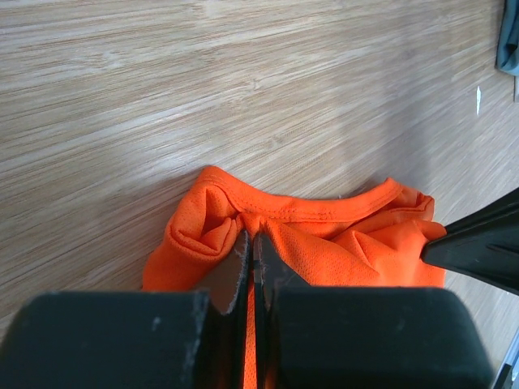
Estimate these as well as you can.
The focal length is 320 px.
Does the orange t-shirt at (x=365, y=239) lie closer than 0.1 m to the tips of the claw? Yes.
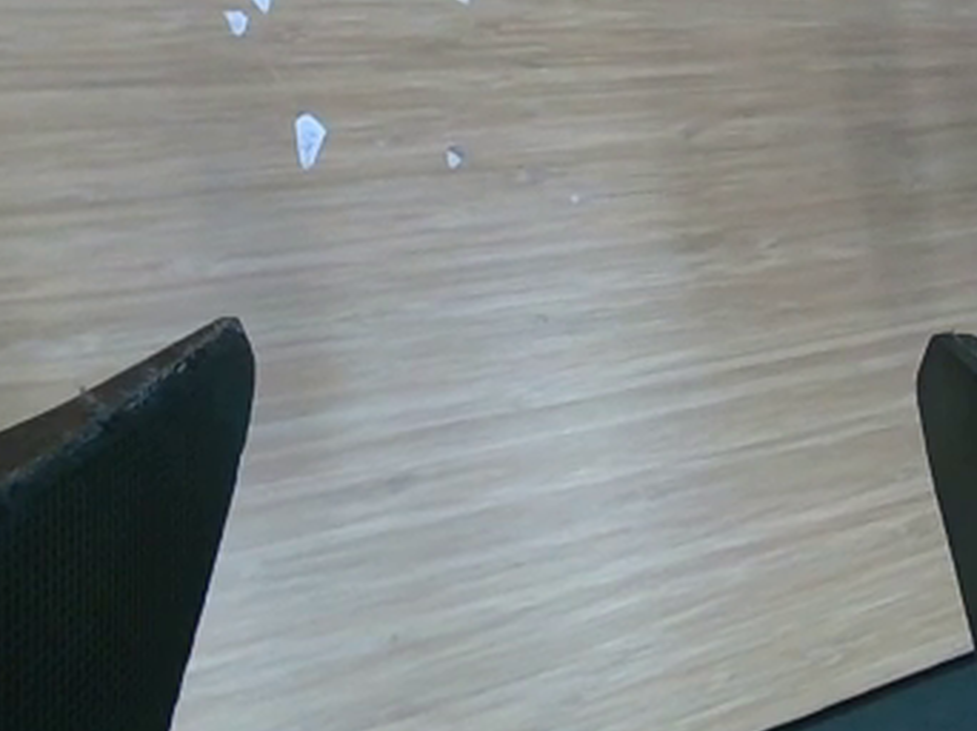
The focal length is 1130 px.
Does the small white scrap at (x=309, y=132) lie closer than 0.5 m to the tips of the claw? Yes.
